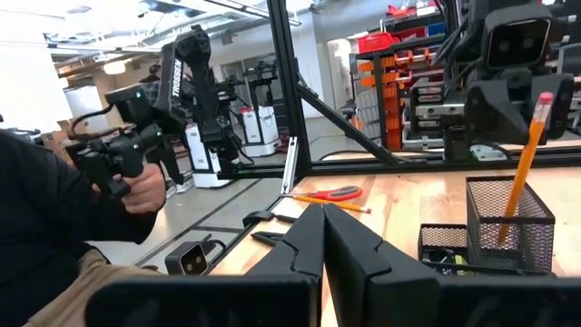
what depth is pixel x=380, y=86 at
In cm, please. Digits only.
246
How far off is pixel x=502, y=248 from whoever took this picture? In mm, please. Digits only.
259
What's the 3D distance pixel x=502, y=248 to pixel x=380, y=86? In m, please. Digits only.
2.38
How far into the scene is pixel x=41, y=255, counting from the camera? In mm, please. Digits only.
410
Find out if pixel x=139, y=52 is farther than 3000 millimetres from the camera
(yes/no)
yes
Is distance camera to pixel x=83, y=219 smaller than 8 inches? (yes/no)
no
